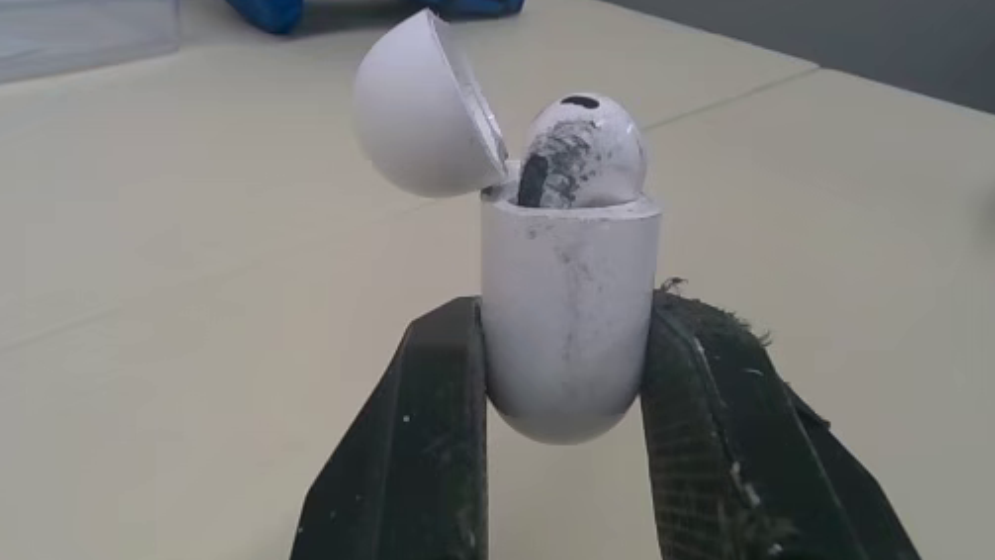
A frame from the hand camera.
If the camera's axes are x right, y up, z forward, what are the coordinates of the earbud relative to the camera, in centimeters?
(0.9, 1.1, 8.1)
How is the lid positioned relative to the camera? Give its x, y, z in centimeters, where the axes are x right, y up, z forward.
(-0.7, 1.4, 8.1)
